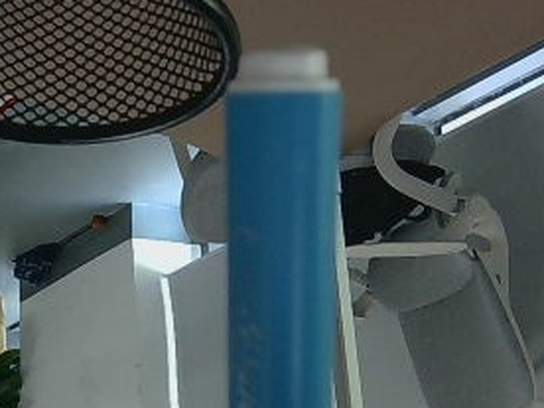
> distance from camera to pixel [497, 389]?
That's 67.2 in.
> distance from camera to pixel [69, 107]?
That's 10.7 in.
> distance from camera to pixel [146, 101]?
That's 10.6 in.
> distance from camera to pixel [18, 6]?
That's 10.5 in.
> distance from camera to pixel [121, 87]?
That's 10.7 in.
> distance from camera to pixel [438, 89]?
That's 18.7 in.
